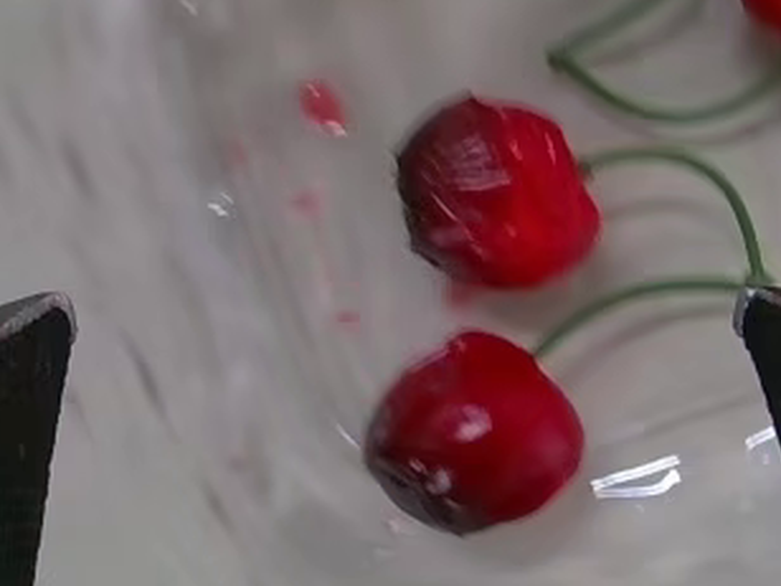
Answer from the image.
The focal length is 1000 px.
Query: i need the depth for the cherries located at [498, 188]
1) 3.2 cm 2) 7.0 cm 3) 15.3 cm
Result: 3)
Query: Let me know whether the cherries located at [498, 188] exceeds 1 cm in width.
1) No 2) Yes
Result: 2)
